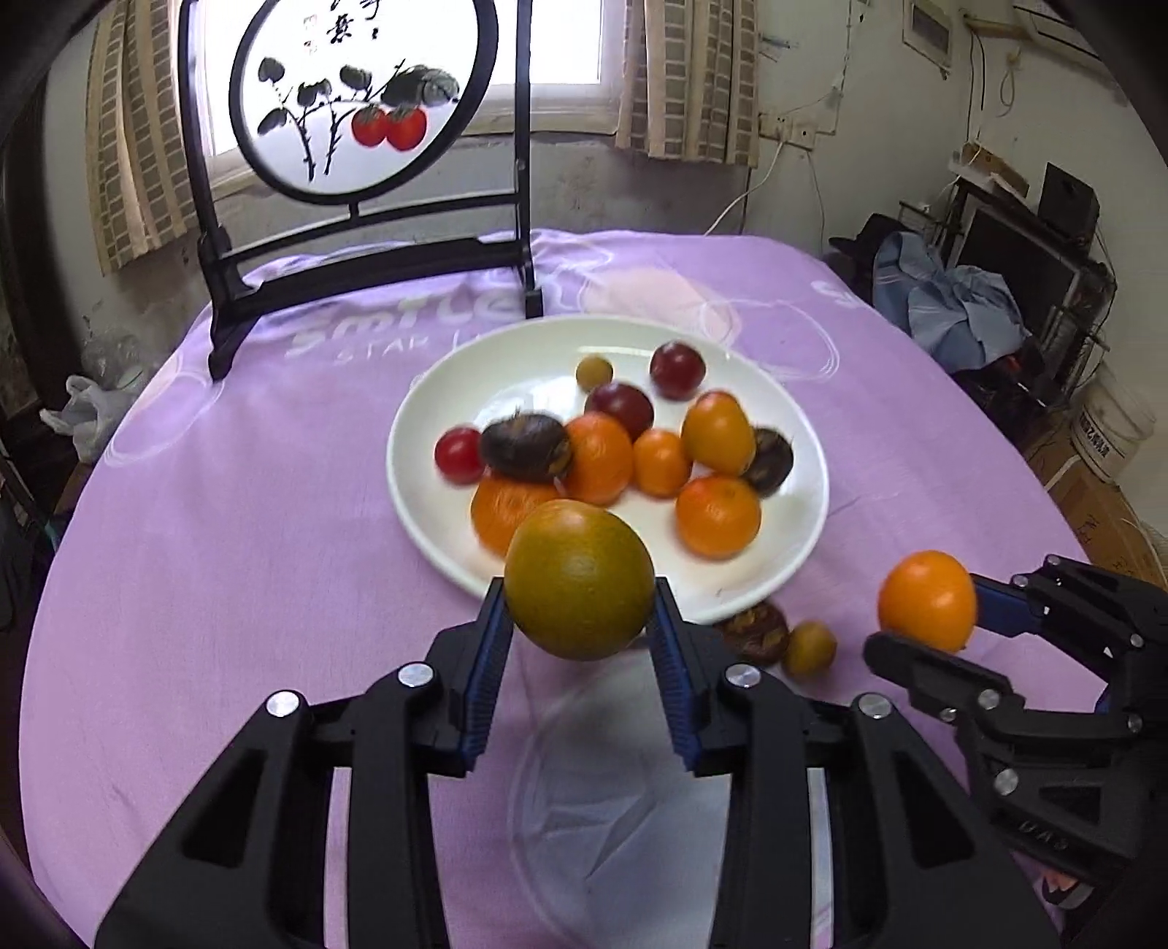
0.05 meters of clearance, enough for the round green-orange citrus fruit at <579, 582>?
Yes
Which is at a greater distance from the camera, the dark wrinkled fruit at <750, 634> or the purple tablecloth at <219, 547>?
The purple tablecloth is more distant.
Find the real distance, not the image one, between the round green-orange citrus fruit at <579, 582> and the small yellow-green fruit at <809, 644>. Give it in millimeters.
Around 140 millimeters.
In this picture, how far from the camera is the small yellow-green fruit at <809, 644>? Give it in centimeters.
Looks like 17.4 centimeters.
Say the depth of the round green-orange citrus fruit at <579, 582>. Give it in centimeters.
It's 9.7 centimeters away.
